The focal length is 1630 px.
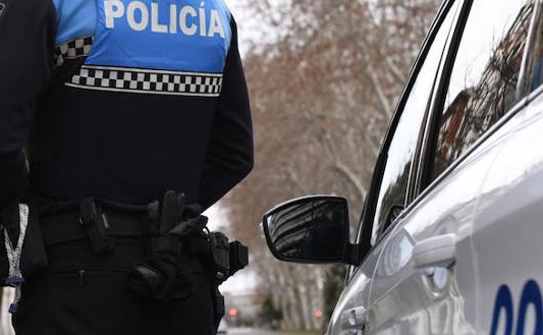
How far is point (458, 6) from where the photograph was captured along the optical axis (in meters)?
3.66

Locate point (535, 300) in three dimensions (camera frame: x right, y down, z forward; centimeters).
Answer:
(30, 15, 192)

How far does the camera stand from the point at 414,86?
4.06m

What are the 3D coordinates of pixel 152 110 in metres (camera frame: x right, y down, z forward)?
(-0.26, -0.13, 3.61)

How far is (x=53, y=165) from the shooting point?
353 centimetres

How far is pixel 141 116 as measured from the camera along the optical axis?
3587mm

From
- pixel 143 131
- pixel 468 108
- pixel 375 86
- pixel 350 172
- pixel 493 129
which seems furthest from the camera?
pixel 350 172

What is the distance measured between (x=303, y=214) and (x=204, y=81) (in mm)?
504

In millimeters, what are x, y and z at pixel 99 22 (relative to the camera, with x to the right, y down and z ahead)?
(-376, -317, 3555)

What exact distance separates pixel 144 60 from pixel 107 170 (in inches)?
10.5

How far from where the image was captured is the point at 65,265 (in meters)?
3.45

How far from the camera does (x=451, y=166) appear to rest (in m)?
2.91

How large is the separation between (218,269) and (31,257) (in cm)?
47

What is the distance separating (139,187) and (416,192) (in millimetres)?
602

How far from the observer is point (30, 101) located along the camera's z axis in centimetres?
344

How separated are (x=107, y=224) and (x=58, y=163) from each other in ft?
0.59

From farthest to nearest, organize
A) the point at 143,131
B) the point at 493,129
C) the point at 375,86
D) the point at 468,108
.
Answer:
1. the point at 375,86
2. the point at 143,131
3. the point at 468,108
4. the point at 493,129

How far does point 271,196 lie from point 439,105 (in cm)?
6897

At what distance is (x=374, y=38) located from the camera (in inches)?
1623

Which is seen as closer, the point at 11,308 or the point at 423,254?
the point at 423,254

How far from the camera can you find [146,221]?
11.6 feet

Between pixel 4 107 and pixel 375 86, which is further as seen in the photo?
pixel 375 86

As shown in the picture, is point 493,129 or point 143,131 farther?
point 143,131
